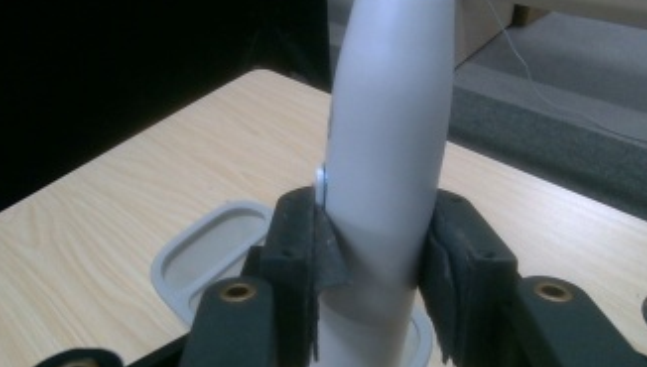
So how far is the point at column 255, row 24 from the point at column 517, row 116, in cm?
About 101.2 centimeters.

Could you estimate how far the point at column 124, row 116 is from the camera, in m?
Depth: 1.064 meters.

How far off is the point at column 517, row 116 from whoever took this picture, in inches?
Close to 63.9 inches.

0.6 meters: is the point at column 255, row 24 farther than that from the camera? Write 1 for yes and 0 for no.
1

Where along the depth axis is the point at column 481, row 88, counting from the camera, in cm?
Estimated at 176.1 centimeters.

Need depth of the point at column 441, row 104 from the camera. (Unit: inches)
That's 3.1 inches.

